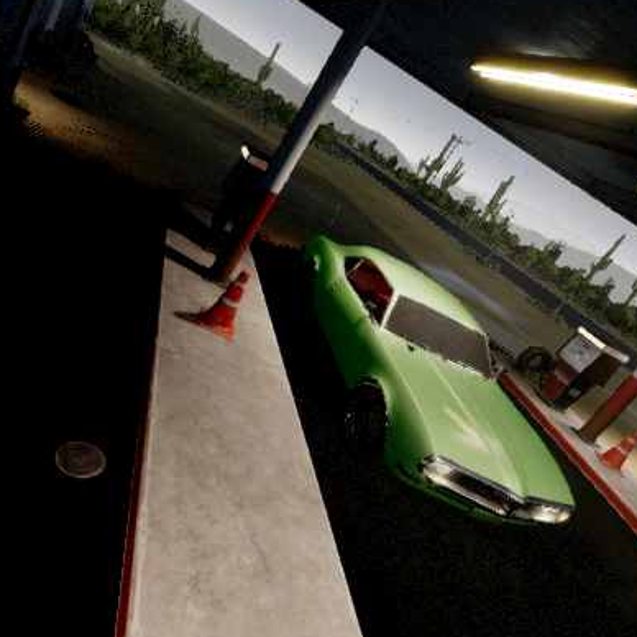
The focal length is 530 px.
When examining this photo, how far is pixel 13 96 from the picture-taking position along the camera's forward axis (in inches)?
325

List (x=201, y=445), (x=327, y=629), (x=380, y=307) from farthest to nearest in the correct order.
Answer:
(x=380, y=307), (x=201, y=445), (x=327, y=629)

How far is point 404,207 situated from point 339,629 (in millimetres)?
33812

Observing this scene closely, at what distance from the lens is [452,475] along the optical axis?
4.88m

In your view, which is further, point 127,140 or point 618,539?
point 127,140

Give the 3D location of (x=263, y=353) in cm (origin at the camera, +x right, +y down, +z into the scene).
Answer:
(-62, 36, 574)

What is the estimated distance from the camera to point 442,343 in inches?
250

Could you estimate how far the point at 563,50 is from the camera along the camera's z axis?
513cm

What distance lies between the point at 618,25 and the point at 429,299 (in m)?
3.32

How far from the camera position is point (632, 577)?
6.88m

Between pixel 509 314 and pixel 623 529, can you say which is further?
pixel 509 314

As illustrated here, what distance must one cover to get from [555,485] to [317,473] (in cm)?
229

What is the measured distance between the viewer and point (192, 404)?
4.30m

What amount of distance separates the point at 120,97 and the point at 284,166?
11.4 m

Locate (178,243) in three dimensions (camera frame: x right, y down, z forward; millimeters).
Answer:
(-1938, -1041, 6963)

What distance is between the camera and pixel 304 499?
164 inches

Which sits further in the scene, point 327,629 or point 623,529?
point 623,529

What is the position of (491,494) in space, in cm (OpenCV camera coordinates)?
(151, 154, 505)

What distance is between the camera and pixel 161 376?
435cm

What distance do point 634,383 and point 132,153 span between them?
1008 cm

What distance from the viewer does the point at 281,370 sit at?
5.67 m

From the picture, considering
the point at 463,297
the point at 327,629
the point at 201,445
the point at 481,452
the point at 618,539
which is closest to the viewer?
the point at 327,629

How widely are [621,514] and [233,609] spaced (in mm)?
7263
